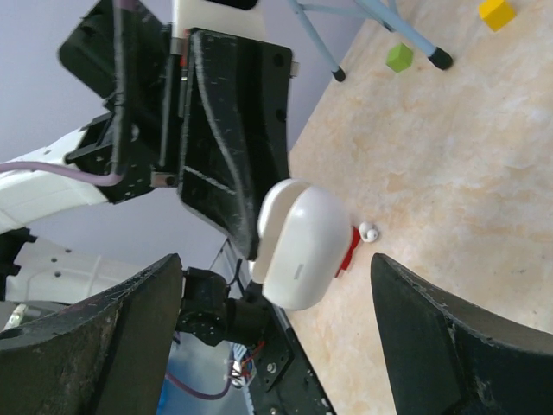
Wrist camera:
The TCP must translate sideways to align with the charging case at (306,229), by 0.012 meters right.
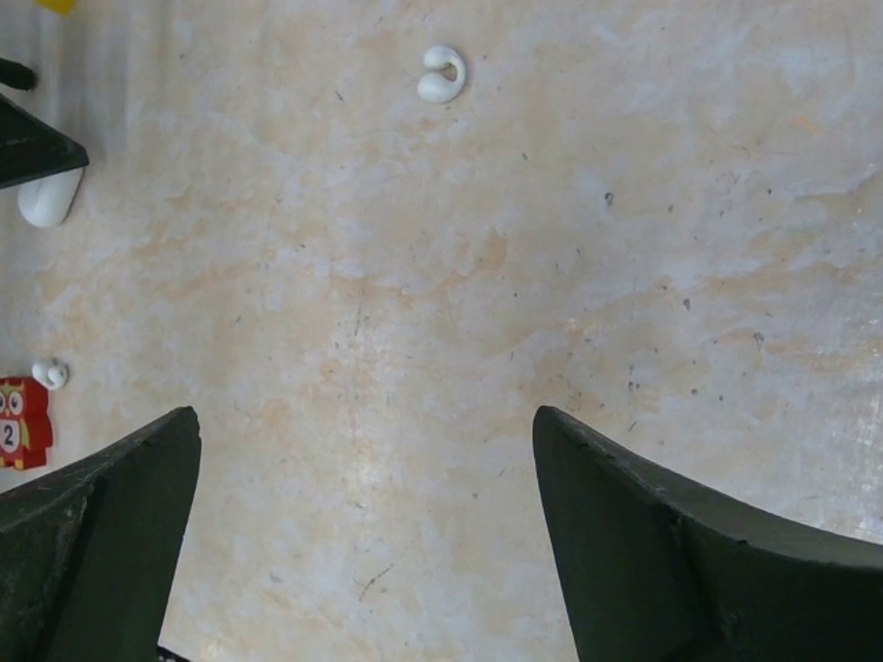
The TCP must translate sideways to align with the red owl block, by 0.268 meters left.
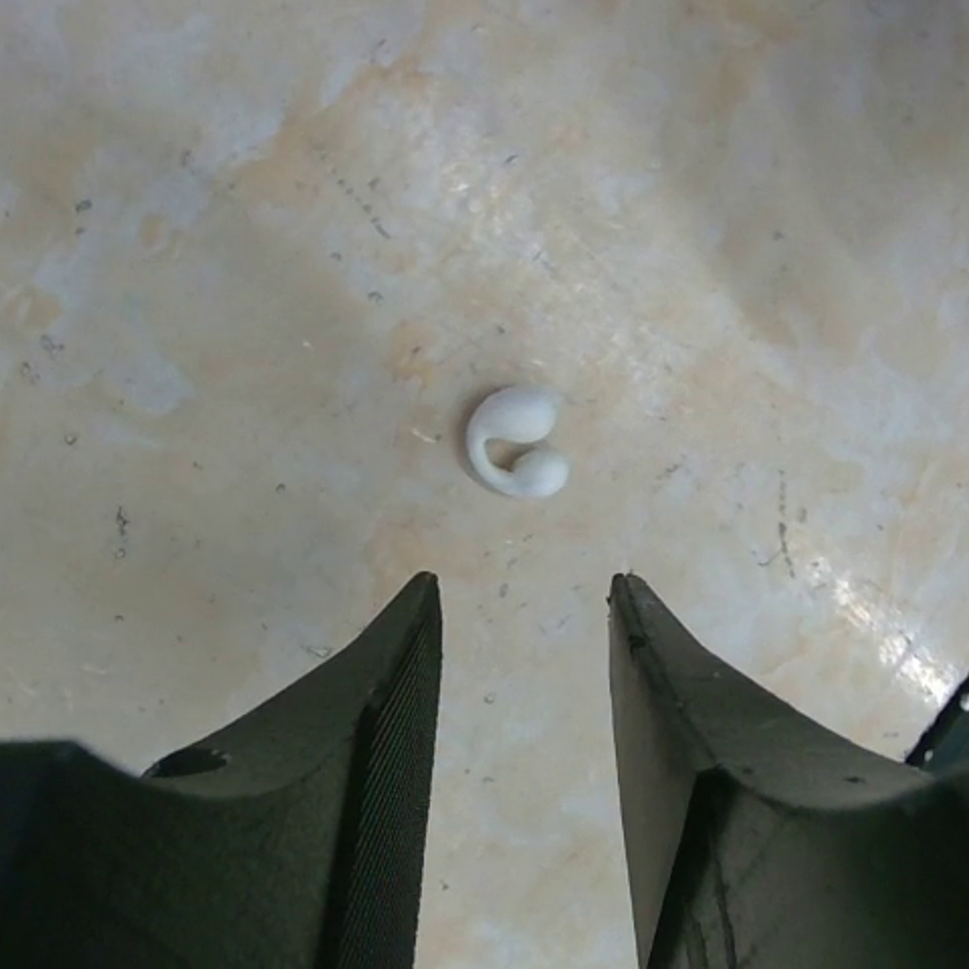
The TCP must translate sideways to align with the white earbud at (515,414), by 0.003 meters left.
